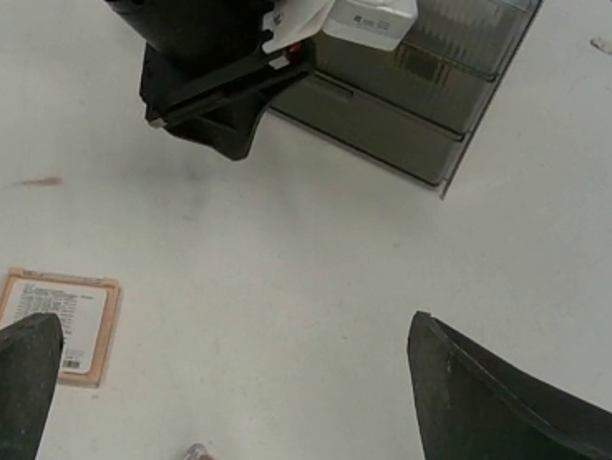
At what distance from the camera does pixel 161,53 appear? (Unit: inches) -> 13.5 inches
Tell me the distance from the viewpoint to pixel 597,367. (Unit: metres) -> 0.438 metres
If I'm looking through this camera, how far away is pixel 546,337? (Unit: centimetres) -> 44.7 centimetres
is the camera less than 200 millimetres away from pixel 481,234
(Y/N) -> N
